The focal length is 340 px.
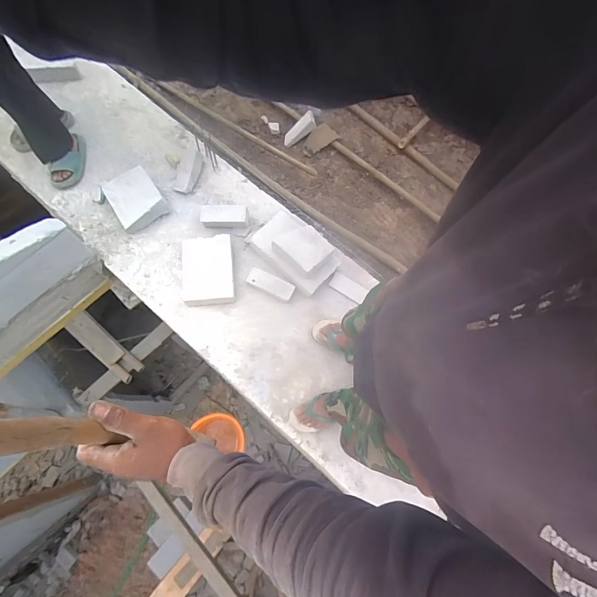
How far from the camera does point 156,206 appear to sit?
1532mm

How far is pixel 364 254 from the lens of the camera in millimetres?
2190

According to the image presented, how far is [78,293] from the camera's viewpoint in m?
1.548

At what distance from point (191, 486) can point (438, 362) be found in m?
0.306

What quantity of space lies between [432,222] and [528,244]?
8.026 feet

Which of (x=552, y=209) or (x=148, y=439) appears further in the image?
(x=148, y=439)

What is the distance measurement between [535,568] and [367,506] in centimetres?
18.0

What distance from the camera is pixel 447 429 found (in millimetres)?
277

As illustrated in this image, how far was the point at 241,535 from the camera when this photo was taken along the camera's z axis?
34.0cm

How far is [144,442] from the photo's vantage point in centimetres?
40.8

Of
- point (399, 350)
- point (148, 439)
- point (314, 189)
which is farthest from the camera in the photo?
point (314, 189)

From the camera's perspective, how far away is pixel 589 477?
15.9 cm

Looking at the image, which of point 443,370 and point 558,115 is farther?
point 443,370

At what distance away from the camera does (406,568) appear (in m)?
0.259

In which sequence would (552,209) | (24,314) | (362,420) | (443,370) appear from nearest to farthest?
(552,209) < (443,370) < (362,420) < (24,314)

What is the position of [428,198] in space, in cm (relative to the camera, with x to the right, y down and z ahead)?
(91.1, -70.3, 240.7)

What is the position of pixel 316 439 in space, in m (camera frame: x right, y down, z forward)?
(0.071, 0.545, 1.323)

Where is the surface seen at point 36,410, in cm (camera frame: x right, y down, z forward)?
(-163.6, 70.0, 214.0)

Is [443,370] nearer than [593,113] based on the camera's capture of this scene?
No

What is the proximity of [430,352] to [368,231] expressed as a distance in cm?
205.8

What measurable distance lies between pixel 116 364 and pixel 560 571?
2.805 metres

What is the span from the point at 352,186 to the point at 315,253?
3.793 ft

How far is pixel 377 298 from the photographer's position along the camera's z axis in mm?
766
